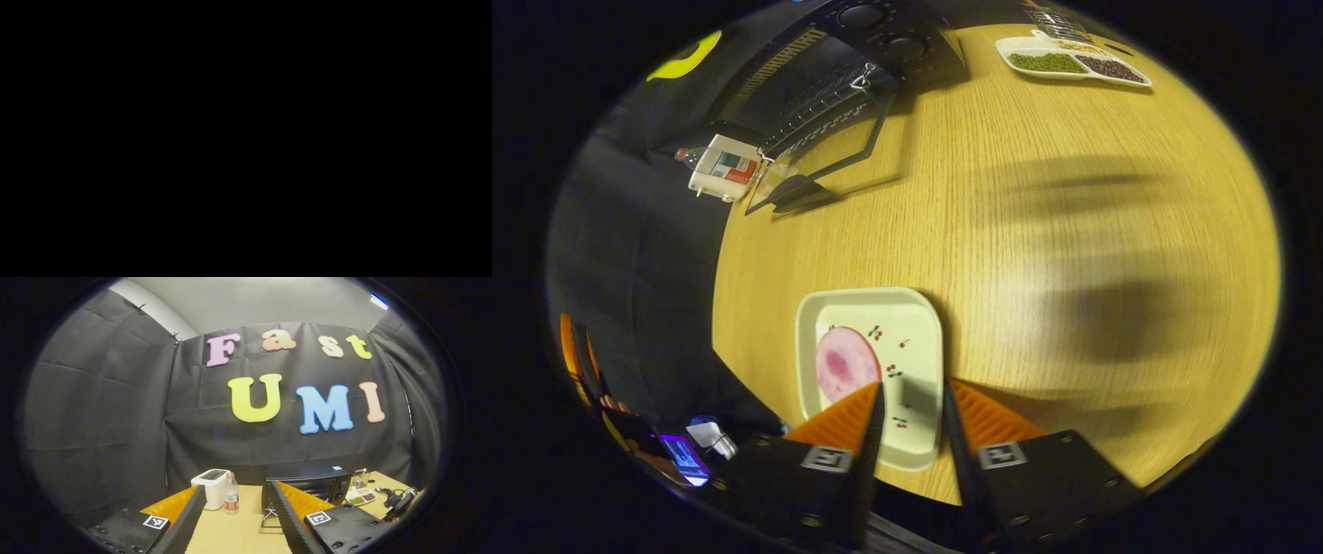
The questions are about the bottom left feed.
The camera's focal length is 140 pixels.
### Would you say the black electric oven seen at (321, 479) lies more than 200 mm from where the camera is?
Yep.

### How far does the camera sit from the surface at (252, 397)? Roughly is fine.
Roughly 908 mm.

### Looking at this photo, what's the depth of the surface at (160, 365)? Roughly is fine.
Roughly 923 mm.

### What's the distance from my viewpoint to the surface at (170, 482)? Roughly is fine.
Roughly 859 mm.

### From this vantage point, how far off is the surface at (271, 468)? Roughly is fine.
Roughly 609 mm.

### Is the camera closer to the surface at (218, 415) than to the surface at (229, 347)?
Yep.

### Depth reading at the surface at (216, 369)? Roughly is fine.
Roughly 1031 mm.

